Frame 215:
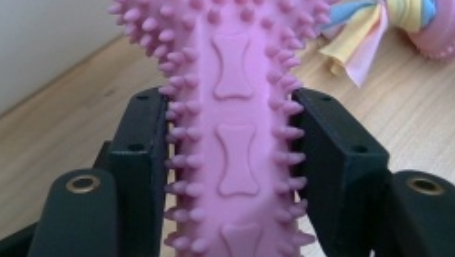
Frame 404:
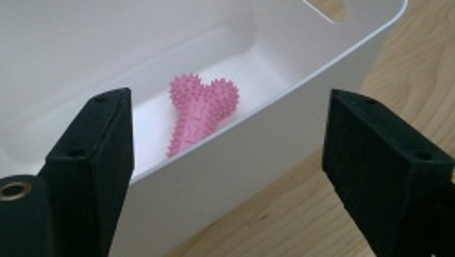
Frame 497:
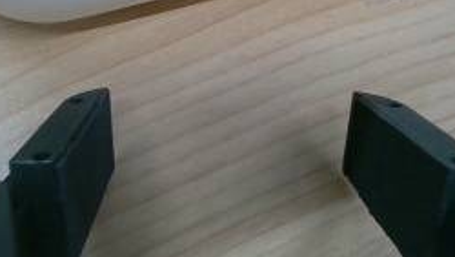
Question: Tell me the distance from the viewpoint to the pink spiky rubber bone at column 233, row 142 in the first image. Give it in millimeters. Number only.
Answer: 81

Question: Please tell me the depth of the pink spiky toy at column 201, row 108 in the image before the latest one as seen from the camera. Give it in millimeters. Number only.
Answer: 307

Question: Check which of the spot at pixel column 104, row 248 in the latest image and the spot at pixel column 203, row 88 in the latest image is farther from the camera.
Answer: spot at pixel column 203, row 88 in the latest image

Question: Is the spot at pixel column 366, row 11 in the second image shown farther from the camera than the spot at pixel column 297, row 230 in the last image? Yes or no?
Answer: Yes

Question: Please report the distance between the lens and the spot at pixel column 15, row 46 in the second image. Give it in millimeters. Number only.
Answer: 277

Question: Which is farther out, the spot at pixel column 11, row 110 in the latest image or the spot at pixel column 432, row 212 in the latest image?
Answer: spot at pixel column 11, row 110 in the latest image

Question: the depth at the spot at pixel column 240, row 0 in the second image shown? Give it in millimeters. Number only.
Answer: 360

